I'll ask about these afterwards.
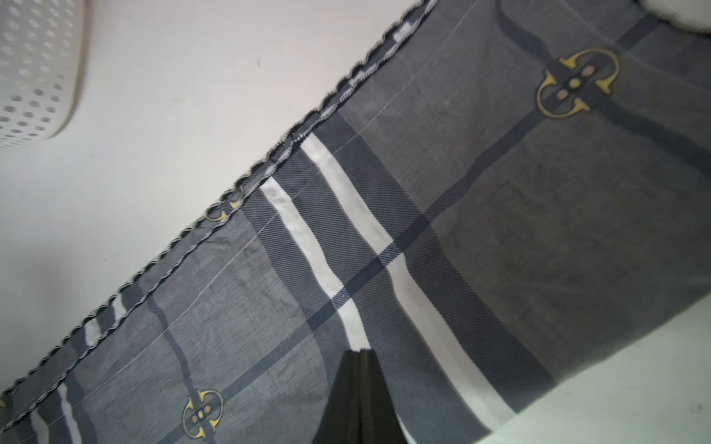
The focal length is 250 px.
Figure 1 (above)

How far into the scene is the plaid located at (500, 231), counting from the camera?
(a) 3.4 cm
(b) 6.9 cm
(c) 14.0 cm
c

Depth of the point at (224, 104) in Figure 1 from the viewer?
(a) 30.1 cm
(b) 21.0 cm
b

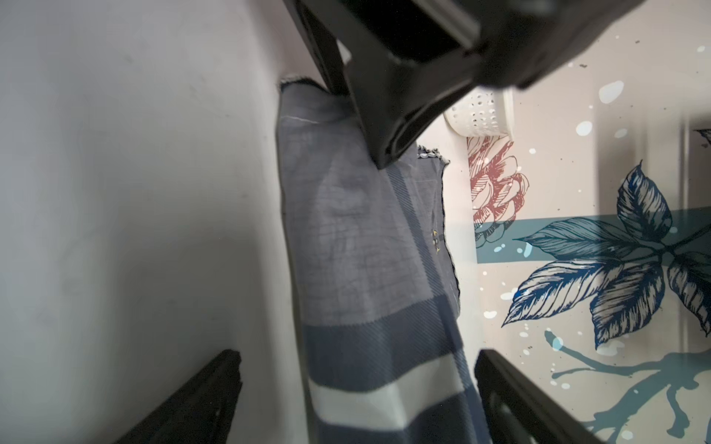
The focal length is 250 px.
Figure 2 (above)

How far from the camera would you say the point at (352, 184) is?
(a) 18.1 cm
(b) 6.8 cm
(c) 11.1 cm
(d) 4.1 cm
c

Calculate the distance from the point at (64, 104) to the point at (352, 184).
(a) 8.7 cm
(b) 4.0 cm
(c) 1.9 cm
a

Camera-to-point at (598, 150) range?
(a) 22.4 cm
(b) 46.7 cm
b

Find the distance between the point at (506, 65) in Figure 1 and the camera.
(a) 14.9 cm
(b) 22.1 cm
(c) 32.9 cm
a

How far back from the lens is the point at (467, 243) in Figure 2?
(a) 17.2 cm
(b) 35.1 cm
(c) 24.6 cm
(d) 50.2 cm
d

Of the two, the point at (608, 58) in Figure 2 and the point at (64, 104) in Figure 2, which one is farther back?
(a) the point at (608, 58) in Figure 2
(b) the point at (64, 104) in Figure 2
a

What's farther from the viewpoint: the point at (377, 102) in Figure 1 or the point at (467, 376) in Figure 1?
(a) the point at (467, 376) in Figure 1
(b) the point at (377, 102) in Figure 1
b

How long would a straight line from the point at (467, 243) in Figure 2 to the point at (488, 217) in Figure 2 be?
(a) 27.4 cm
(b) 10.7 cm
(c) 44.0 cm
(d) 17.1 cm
b

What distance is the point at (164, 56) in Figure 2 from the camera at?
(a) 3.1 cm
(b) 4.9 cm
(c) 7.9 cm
c

